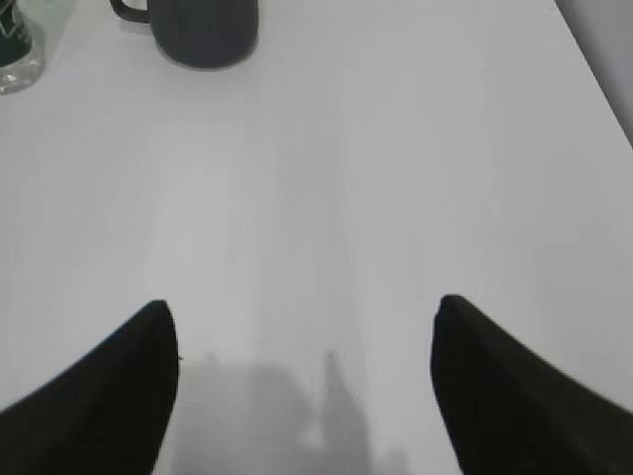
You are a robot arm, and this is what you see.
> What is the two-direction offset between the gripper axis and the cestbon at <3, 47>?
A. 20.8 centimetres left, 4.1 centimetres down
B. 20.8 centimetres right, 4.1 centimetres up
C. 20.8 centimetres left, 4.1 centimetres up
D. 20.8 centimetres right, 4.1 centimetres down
C.
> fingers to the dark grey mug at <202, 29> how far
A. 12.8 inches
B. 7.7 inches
A.
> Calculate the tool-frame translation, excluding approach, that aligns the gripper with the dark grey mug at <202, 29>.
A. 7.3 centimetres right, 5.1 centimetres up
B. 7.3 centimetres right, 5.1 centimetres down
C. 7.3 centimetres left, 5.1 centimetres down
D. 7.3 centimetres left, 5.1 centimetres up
D.
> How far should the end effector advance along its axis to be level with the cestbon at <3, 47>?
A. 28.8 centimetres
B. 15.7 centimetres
A.
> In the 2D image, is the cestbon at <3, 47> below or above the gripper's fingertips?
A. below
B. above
B.
